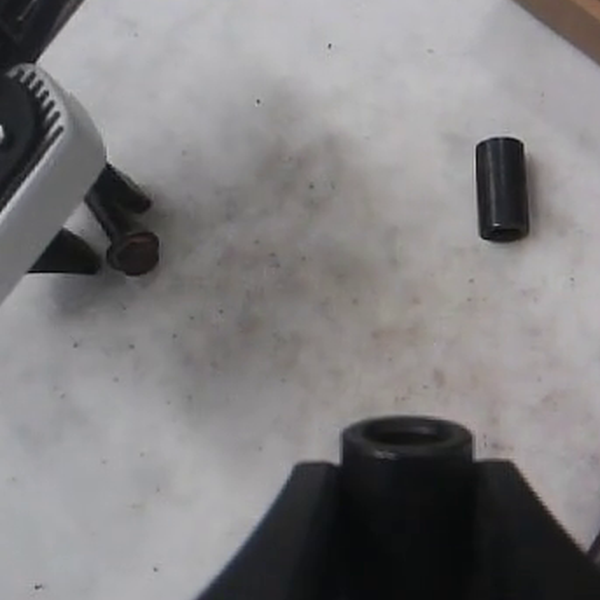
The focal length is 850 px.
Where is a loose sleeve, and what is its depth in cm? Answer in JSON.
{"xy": [506, 189], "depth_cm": 29.5}
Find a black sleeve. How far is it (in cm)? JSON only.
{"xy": [406, 576], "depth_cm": 10.6}
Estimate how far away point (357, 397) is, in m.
0.304
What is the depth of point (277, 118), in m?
0.342
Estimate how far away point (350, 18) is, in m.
0.346
